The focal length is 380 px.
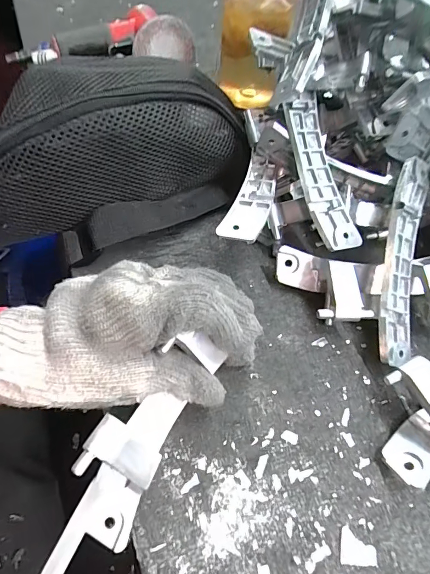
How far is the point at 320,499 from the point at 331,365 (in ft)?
0.286

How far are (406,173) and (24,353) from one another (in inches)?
11.08

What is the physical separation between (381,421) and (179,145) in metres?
0.253

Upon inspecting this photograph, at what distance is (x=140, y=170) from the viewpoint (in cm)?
30.8

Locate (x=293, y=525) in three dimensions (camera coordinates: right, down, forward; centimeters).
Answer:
(4.6, 14.0, 22.6)

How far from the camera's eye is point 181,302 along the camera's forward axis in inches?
8.13

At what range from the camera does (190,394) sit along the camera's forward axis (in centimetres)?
23.2

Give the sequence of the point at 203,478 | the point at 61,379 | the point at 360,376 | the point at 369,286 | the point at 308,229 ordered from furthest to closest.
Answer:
the point at 308,229
the point at 369,286
the point at 360,376
the point at 203,478
the point at 61,379

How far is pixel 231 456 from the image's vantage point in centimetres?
24.2

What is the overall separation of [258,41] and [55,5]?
1.367ft

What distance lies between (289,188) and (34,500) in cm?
34.6

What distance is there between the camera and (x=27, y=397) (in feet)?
0.693

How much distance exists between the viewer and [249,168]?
0.316m

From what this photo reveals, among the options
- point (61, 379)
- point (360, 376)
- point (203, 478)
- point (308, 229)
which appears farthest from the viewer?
point (308, 229)

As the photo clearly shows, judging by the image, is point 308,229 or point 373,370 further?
point 308,229

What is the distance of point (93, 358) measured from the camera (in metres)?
0.204

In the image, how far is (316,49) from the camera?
263mm

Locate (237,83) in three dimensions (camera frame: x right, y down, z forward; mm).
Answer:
(26, -233, 440)

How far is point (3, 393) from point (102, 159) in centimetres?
17.3

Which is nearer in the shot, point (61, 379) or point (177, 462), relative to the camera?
point (61, 379)

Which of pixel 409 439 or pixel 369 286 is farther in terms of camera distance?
pixel 369 286

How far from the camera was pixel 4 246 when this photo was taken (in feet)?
1.057

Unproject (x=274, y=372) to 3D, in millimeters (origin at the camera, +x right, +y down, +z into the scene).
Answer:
(42, 61, 273)
